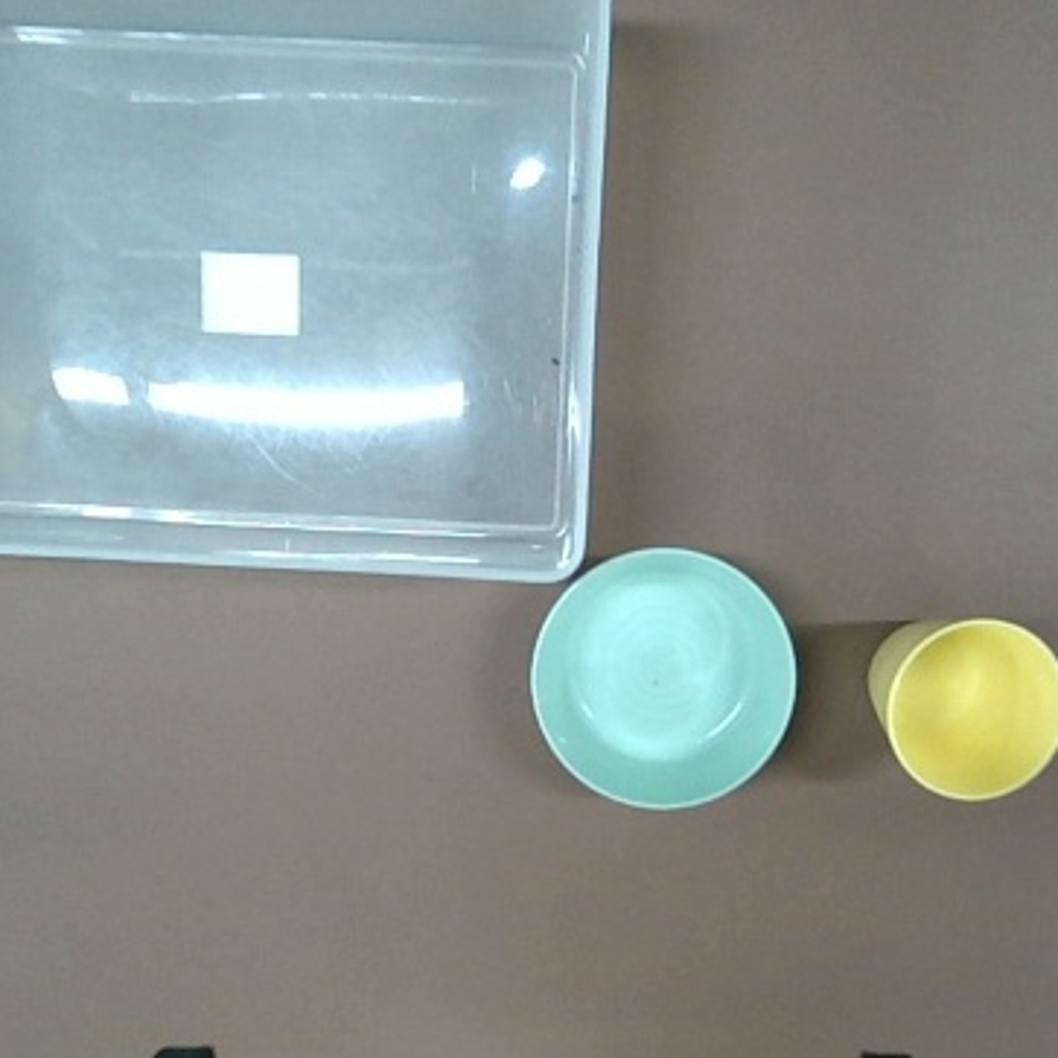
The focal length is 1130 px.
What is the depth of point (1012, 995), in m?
0.59
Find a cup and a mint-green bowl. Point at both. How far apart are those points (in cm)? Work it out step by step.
Cup: at (969, 698), depth ≈ 54.9 cm
Mint-green bowl: at (665, 668), depth ≈ 55.6 cm
Gap in the image plane ≈ 14.8 cm
Depth gap = 55.6 - 54.9 = 0.7 cm
Distance = √(gap in the image plane² + depth gap²) = √(14.8² + 0.7²) = 14.8 cm
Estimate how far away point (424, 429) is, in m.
0.54
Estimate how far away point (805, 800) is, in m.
0.57
